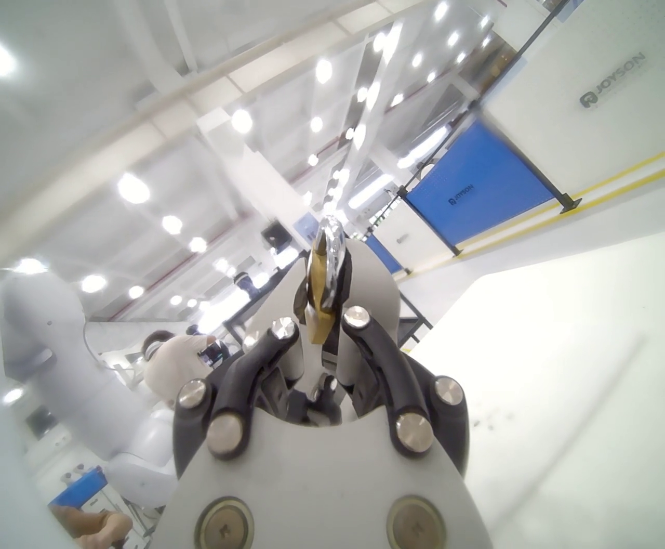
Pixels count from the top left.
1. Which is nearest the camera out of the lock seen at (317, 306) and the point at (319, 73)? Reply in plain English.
From the camera's viewpoint, the closer of the lock seen at (317, 306) and the point at (319, 73) is the lock seen at (317, 306).
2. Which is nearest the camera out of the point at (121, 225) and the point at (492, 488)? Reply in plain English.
From the camera's viewpoint, the closer of the point at (121, 225) and the point at (492, 488) is the point at (492, 488).
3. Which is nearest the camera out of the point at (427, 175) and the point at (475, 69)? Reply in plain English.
From the camera's viewpoint, the closer of the point at (427, 175) and the point at (475, 69) is the point at (427, 175).
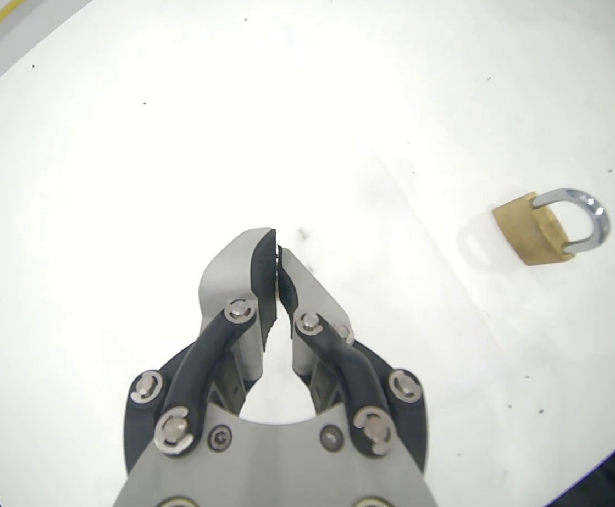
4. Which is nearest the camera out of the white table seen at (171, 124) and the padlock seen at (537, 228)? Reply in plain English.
From the camera's viewpoint, the closer of the white table seen at (171, 124) and the padlock seen at (537, 228) is the padlock.
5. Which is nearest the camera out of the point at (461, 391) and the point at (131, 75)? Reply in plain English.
From the camera's viewpoint, the closer of the point at (461, 391) and the point at (131, 75) is the point at (461, 391).
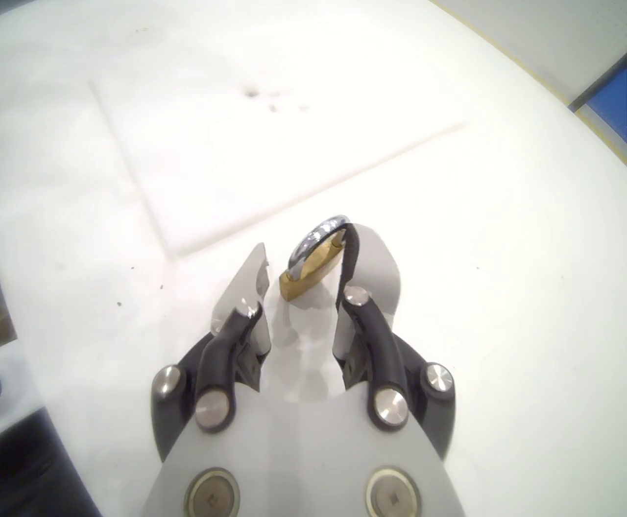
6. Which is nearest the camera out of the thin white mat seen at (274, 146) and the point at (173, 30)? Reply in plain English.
From the camera's viewpoint, the closer of the thin white mat seen at (274, 146) and the point at (173, 30) is the thin white mat seen at (274, 146).
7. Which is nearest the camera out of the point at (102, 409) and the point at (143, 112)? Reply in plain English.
From the camera's viewpoint, the closer of the point at (102, 409) and the point at (143, 112) is the point at (102, 409).
